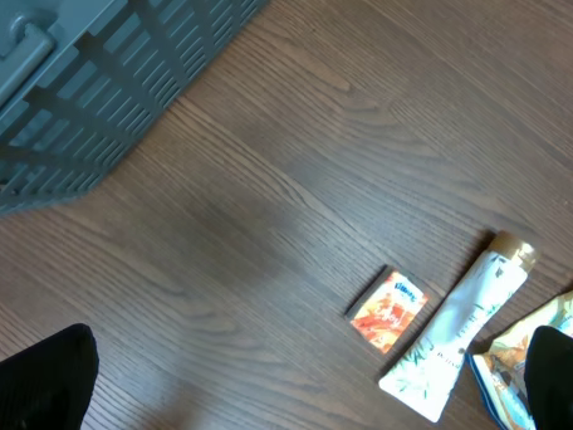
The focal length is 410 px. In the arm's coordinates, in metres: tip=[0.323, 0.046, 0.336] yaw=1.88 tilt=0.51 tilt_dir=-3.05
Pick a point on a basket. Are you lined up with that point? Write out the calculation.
Basket: at (45, 76)
Where the gripper would land: (267, 248)
Offset right in the image: about -0.118 m
Offset up in the image: about 0.102 m
Image right, in the arm's axes = (cos(yaw), sin(yaw)) = (cos(1.88), sin(1.88)) = (-0.304, 0.953)
Image up, in the arm's axes = (-sin(yaw), cos(yaw)) = (-0.953, -0.304)
Move = offset right * image right + offset up * image up = -0.118 * (-0.304, 0.953) + 0.102 * (-0.953, -0.304) = (-0.061, -0.143) m
Target = tip + move = (0.323, 0.046) + (-0.061, -0.143) = (0.262, -0.097) m
Distance to move = sqrt((-0.061)^2 + (-0.143)^2) = 0.155 m
Lined up (within 0.02 m)? 0.155 >= 0.02, so no
